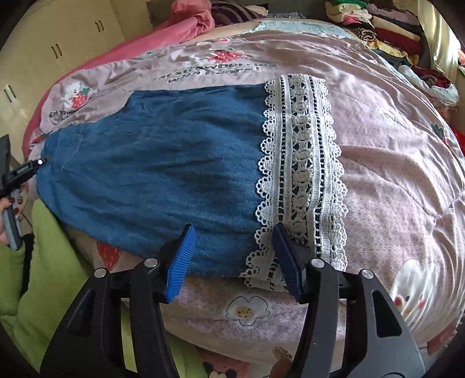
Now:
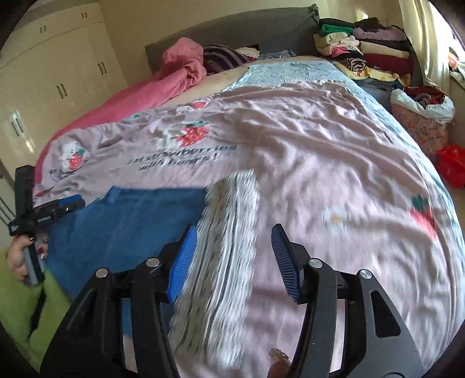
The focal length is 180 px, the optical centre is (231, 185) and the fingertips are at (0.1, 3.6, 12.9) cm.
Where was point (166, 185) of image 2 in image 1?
[210, 85]
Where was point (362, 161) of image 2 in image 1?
[391, 87]
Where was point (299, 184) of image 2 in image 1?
[350, 87]
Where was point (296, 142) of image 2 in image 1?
[335, 65]
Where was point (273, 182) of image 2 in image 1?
[328, 82]
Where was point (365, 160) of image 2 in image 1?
[393, 87]
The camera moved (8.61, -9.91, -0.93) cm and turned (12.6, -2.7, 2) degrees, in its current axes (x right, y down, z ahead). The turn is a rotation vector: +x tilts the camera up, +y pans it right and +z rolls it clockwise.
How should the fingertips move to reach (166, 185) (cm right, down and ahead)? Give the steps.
Match in image 1: (210, 85)
Lens distortion: noticeable, but triangulation still works here
Corrected for the turn = (210, 85) rotated by (-12.6, 2.7, -2) degrees = (218, 133)
Disparity in x = 218 − 166 = 52 px
Pixels from centre = 218 − 231 = -13 px
Depth = (focal length × move right − pixels from centre × move ahead) / disparity = (180 × 8.61 − (-13) × (-0.93)) / 52 = (1549.8 − 12.09) / 52 = 1537.71 / 52 = 29.6 cm
Right of the camera ≈ -11.4 cm
Down from the camera ≈ 0.0 cm
From the fingertips = (right, down, depth) − fingertips = (-11.4, 0.0, 29.6) − (0.1, 3.6, 12.9) = (-11.5, -3.6, 16.7) cm
Would closing now pinch that exact spot? no
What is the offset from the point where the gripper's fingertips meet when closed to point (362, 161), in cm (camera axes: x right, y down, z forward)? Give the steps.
Match in image 1: (391, 87)
Lens distortion: too large to triangulate
Estimated depth ≈ 20.3 cm
Right of the camera ≈ 18.5 cm
Down from the camera ≈ -3.4 cm
From the fingertips = (right, down, depth) − fingertips = (18.5, -3.4, 20.3) − (0.1, 3.6, 12.9) = (18.4, -7.0, 7.4) cm
Would closing now pinch that exact spot? no
